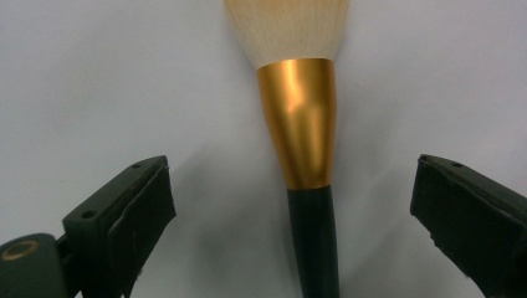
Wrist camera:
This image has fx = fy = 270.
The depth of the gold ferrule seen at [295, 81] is 9.2 cm.
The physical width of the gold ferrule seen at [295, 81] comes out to 2.4 cm.
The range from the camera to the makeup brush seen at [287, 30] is 8.8 cm.
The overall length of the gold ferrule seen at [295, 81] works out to 4.4 cm.
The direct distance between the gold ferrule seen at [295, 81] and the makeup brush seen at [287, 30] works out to 1.6 cm.
